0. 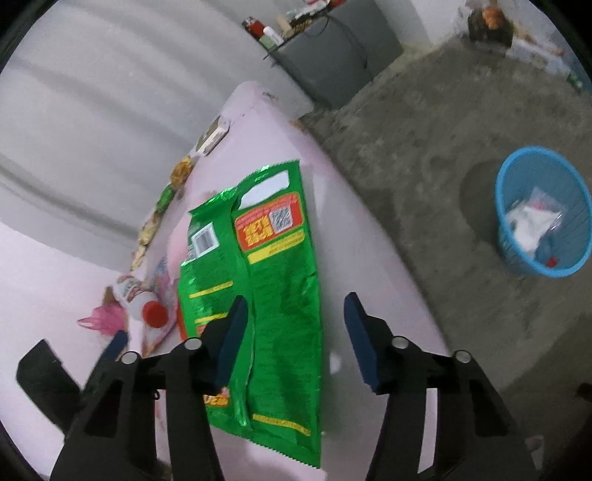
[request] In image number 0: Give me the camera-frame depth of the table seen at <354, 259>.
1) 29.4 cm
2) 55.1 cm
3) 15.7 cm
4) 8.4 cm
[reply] 3
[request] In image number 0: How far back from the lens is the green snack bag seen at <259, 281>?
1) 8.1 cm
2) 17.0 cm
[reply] 2
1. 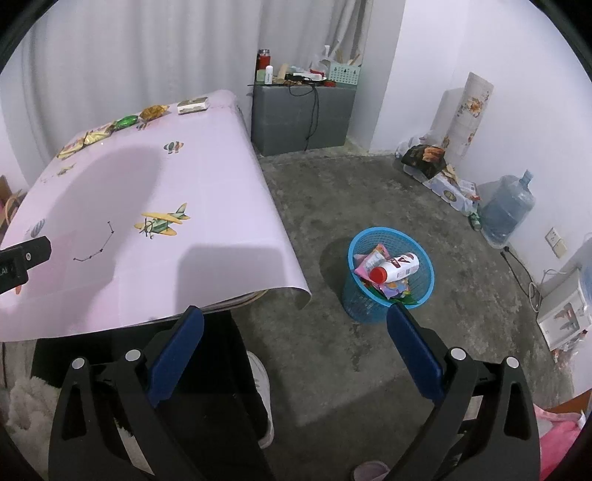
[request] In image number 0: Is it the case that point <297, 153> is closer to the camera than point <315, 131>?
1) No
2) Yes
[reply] 2
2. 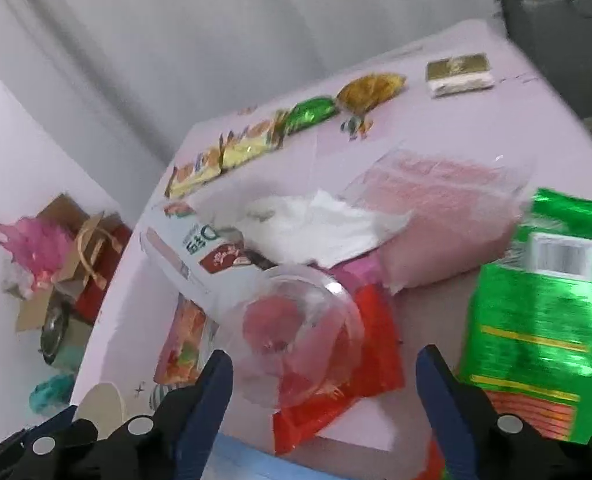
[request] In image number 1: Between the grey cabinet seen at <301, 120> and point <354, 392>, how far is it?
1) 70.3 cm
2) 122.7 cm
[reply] 2
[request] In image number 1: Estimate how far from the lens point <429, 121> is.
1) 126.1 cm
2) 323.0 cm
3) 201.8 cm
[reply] 1
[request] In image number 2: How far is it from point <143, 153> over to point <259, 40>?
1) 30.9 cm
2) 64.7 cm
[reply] 2
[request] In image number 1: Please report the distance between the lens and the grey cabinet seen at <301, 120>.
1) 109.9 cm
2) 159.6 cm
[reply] 1
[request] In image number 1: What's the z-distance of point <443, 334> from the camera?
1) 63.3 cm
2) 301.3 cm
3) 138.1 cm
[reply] 1
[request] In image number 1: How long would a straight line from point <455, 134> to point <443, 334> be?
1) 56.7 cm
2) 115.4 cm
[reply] 2
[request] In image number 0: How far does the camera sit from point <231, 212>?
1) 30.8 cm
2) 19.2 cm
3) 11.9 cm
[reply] 2
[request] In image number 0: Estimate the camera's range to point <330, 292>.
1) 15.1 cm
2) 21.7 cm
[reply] 1
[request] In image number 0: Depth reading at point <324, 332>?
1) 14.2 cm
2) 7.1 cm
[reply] 1
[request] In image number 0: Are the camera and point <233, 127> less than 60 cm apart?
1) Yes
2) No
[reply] 1
